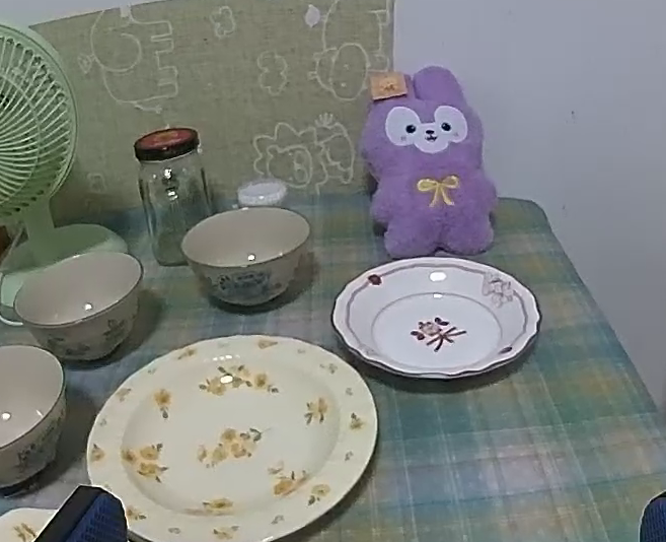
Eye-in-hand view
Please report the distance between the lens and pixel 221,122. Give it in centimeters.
75.1 centimeters.
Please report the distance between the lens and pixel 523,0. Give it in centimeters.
67.1 centimeters.
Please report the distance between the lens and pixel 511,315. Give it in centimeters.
52.8 centimeters.
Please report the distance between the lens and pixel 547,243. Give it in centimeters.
67.7 centimeters.
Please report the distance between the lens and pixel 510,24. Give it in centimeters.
68.6 centimeters.
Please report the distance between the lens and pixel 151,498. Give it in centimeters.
37.4 centimeters.
